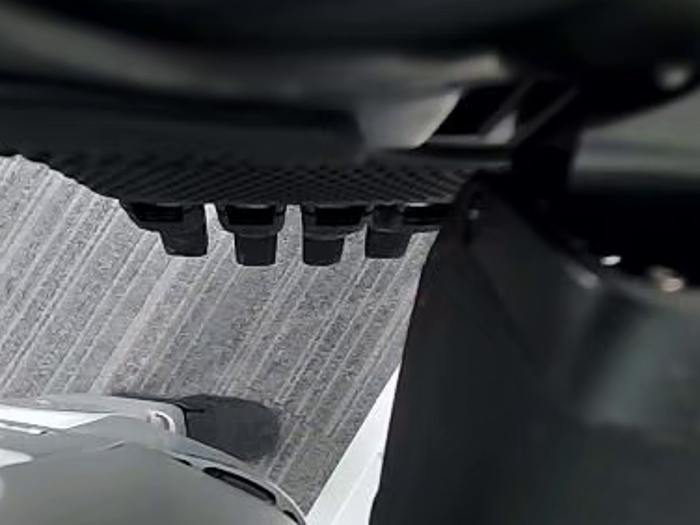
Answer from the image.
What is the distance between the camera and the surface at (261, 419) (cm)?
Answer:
I'd estimate 60.8 cm.
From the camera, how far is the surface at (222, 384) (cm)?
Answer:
It's about 60.3 cm away.
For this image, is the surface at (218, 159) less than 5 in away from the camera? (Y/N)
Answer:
Y.
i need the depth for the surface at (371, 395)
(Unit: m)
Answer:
Close to 0.643 m.
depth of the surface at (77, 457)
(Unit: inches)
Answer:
I'd estimate 3.1 in.
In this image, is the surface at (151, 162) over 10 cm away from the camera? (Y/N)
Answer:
N.
